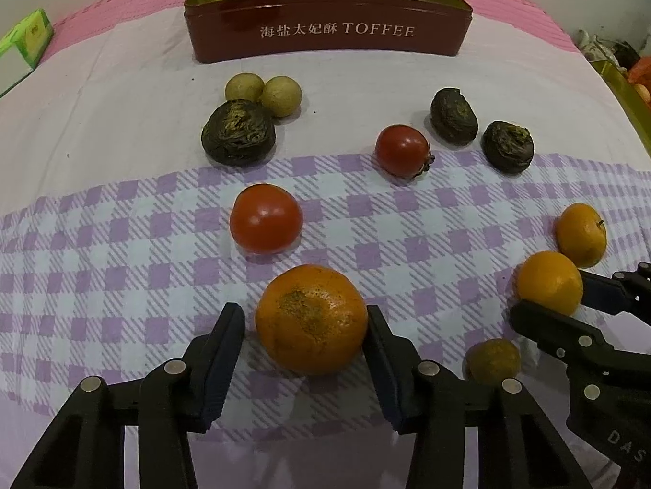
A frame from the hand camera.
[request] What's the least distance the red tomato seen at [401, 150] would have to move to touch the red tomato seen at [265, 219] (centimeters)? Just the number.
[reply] 5.1
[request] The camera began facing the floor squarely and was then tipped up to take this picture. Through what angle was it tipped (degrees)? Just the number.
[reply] 20
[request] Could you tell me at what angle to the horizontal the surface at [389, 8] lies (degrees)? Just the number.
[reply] 89
